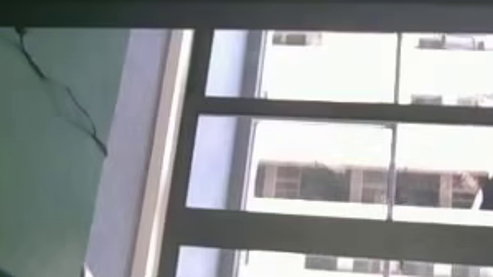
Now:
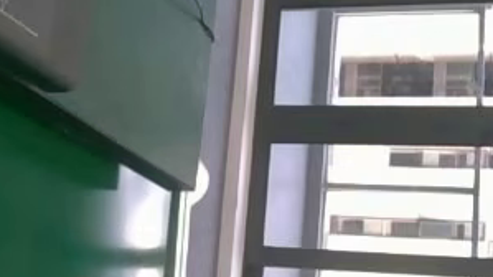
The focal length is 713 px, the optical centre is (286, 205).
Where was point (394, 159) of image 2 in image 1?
[309, 261]
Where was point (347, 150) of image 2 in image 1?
[259, 253]
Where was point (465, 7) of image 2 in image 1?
[379, 123]
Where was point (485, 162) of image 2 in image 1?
[397, 269]
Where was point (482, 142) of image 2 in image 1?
[387, 256]
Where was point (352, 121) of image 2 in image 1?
[262, 227]
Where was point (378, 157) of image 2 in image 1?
[292, 259]
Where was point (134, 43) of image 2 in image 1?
[15, 159]
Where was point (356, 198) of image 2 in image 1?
out of view
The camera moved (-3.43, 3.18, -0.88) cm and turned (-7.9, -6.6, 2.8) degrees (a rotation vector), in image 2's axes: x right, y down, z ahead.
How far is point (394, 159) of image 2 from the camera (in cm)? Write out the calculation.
Match in image 1: (309, 261)
Lens distortion: small
With the camera's turn undone = (309, 261) rotated by (7.9, 6.6, -2.8) degrees = (392, 159)
Shift in x = 392 - 394 = -2 px, too small to triangulate
Estimated depth ~ 309.0 cm
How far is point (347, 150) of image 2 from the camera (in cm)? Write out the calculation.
Match in image 1: (259, 253)
Lens distortion: small
With the camera's turn undone = (259, 253) rotated by (7.9, 6.6, -2.8) degrees = (341, 154)
Shift in x = 341 - 347 = -6 px, too small to triangulate
Estimated depth ~ 317.3 cm
